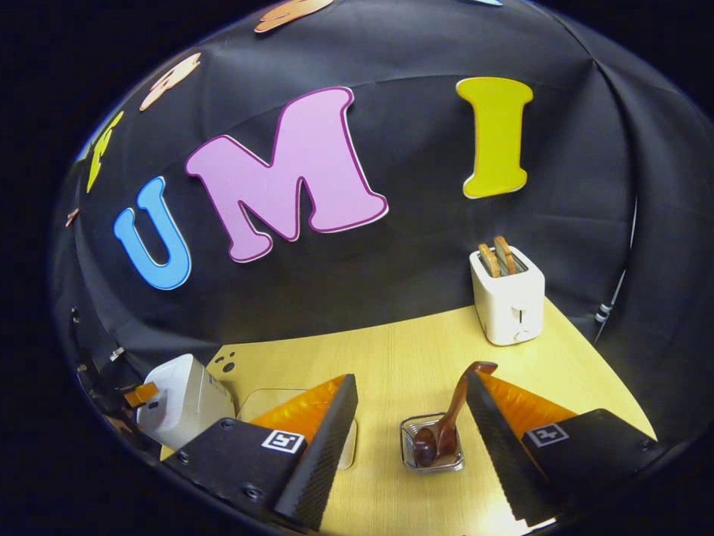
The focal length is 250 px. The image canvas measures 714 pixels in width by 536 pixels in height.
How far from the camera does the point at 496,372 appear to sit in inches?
13.74

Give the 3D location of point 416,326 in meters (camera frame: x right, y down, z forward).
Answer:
(0.150, 0.169, 0.585)

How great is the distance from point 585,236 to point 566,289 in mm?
174

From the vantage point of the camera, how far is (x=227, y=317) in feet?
2.124

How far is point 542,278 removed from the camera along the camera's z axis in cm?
33.3

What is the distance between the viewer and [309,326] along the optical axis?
2.182 ft

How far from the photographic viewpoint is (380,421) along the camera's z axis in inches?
13.84

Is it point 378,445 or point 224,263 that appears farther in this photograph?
point 224,263

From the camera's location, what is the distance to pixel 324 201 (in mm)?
428

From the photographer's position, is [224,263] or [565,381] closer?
[565,381]

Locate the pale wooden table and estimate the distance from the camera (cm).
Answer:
(383, 351), 53.9 cm

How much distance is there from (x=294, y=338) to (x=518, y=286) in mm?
639

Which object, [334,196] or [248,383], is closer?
[334,196]

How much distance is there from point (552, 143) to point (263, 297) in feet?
2.620

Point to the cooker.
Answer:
[184, 399]

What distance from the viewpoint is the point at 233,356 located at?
0.740 m

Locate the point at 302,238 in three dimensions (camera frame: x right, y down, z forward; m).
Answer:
(-0.112, -0.067, 0.479)

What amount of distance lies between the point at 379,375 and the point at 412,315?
210mm

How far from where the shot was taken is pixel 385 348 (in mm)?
547
